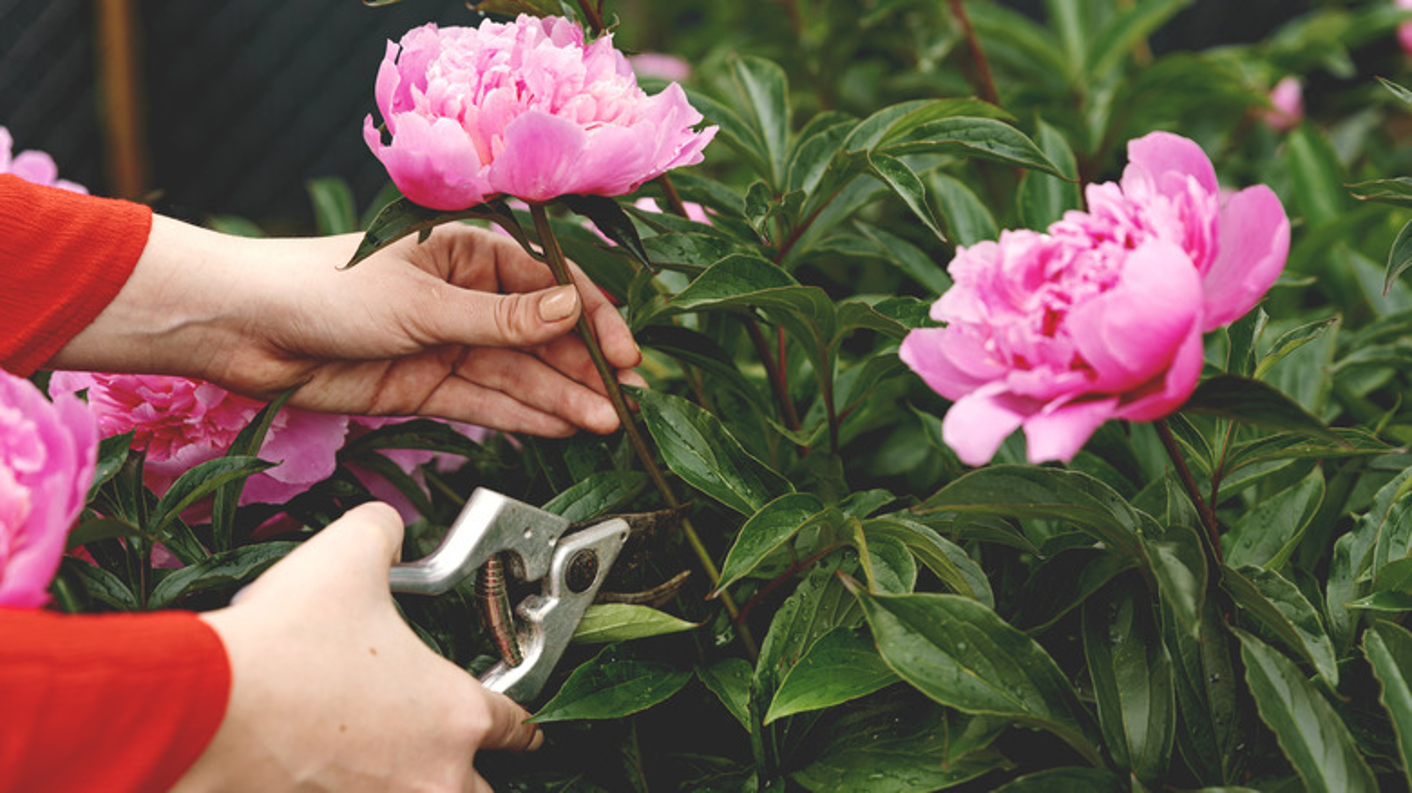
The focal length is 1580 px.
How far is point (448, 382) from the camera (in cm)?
68.8
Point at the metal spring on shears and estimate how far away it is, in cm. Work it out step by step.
Pixel: (498, 611)
Edge pixels: (486, 560), (513, 665)
Apparent span = sqrt((513 - 486)^2 + (665 - 560)^2) = 108 px
True span ≈ 4.0 cm
Distance from the camera = focal length * true span / apparent span = 1580 * 4.0 / 108 = 58.5 cm
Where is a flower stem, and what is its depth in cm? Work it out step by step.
Pixel: (632, 426)
Edge pixels: (531, 205), (752, 658)
Apparent span = sqrt((752 - 531)^2 + (658 - 205)^2) = 504 px
True span ≈ 19.1 cm
Distance from the camera = focal length * true span / apparent span = 1580 * 19.1 / 504 = 59.9 cm
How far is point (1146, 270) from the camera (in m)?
0.444
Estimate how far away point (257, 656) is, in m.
0.484
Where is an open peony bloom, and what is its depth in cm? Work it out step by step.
Pixel: (1099, 306)
Edge pixels: (944, 422), (1269, 191)
Apparent span = sqrt((1269 - 944)^2 + (422 - 191)^2) = 399 px
True span ≈ 11.8 cm
Distance from the camera = focal length * true span / apparent span = 1580 * 11.8 / 399 = 46.7 cm
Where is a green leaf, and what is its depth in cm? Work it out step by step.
Pixel: (976, 663)
Edge pixels: (855, 594), (1101, 761)
Apparent span = sqrt((1101 - 855)^2 + (761 - 594)^2) = 297 px
True span ≈ 9.6 cm
Distance from the camera = focal length * true span / apparent span = 1580 * 9.6 / 297 = 51.1 cm
